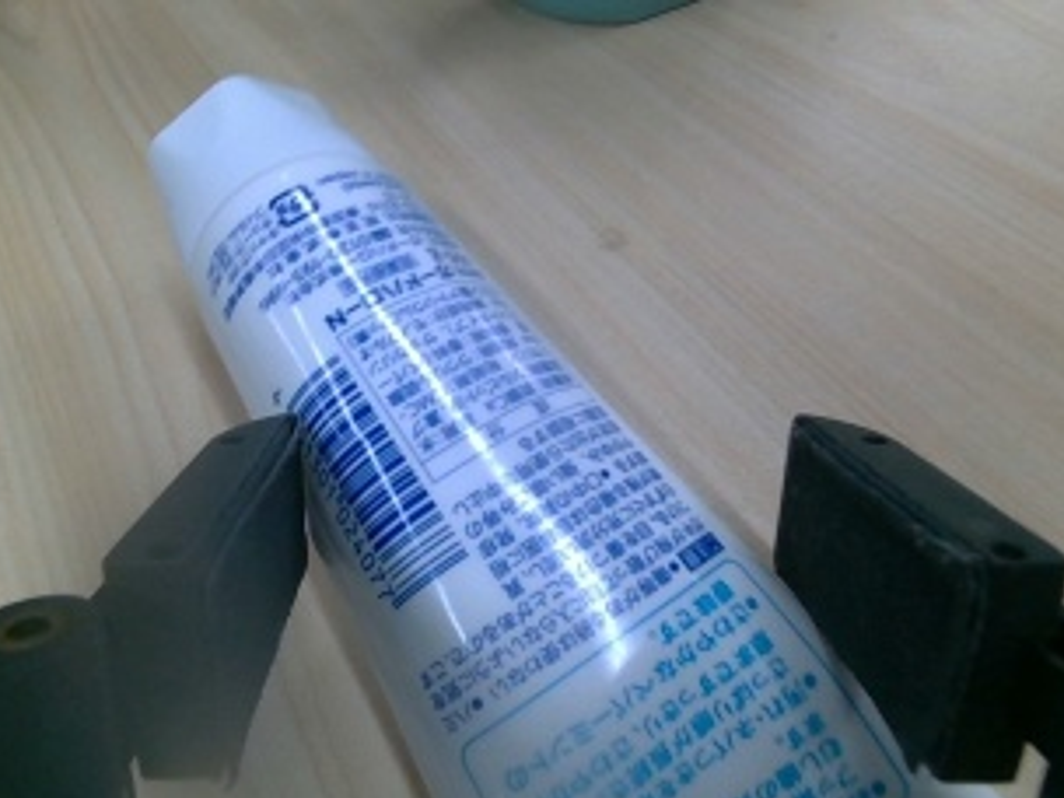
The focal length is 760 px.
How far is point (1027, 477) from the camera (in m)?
0.12
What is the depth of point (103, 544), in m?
0.13
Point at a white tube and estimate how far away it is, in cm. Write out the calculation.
Position in the image: (435, 421)
Edge pixels: (378, 684), (638, 434)
Size in pixels = √((638 − 378)² + (684 − 434)²) = 361 px
Real size ≈ 4.9 cm
Depth = focal length × real size / size in pixels = 760 × 4.9 / 361 = 10.3 cm
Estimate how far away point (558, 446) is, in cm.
10.0
